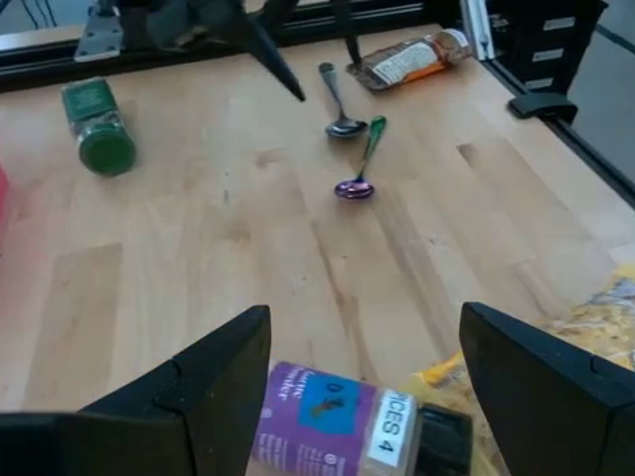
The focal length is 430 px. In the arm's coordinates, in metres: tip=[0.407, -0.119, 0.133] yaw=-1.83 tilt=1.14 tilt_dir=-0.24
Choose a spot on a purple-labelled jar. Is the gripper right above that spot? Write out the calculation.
Purple-labelled jar: pixel (340, 422)
Spot straight below the gripper: (358, 445)
Gap right in the picture ≈ -0.006 m
Gap up in the picture ≈ 0.009 m
Picture right, in the arm's axes = (cos(yaw), sin(yaw)) = (cos(-1.83), sin(-1.83)) = (-0.256, -0.967)
Picture up, in the arm's axes = (-sin(yaw), cos(yaw)) = (0.967, -0.256)
Move = gap right * picture right + gap up * picture up = -0.006 * (-0.256, -0.967) + 0.009 * (0.967, -0.256) = (0.010, 0.003) m
Target = tip + move = (0.407, -0.119) + (0.010, 0.003) = (0.417, -0.116) m
Distance to move = sqrt(0.010^2 + 0.003^2) = 0.010 m
Lined up (within 0.02 m)? 0.010 < 0.02, so yes
